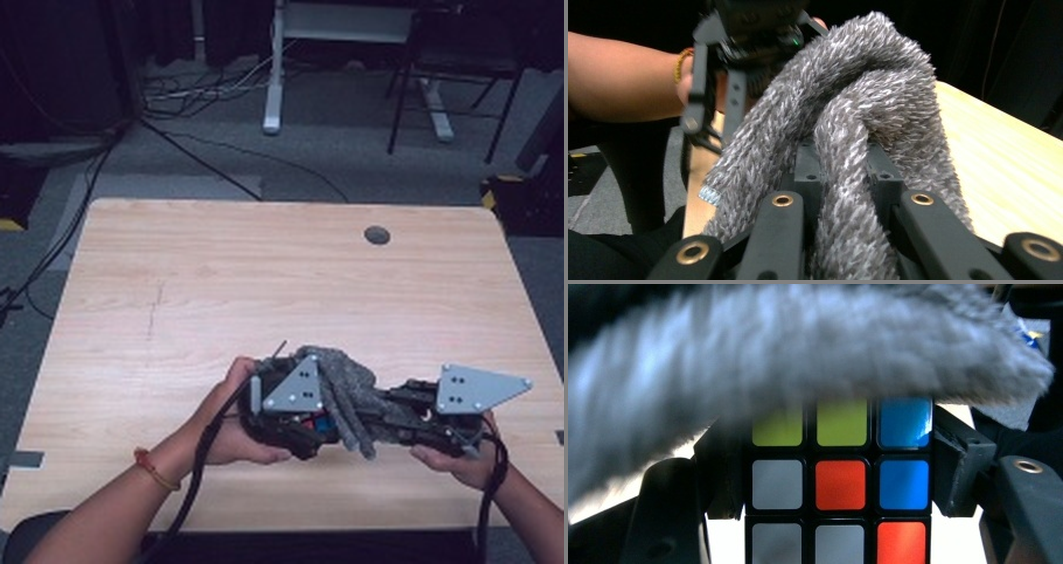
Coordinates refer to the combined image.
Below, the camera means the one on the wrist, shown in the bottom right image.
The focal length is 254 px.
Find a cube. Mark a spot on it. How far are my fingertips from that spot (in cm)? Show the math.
Where the fingertips would meet: at (838, 438), depth ≈ 11.2 cm
Cube: at (839, 486), depth ≈ 7.7 cm
Forward = object depth − fingertip depth = 7.7 − 11.2 = -3.5 cm
Right of the fingertips ≈ -0.3 cm
Down from the fingertips ≈ 1.2 cm
Straight-line distance = √(forward² + right² + down²) = √((-3.5)² + (-0.3)² + 1.2²) = 3.7 cm
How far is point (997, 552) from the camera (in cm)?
6.3
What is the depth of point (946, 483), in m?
0.07
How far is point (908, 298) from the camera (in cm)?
6.9
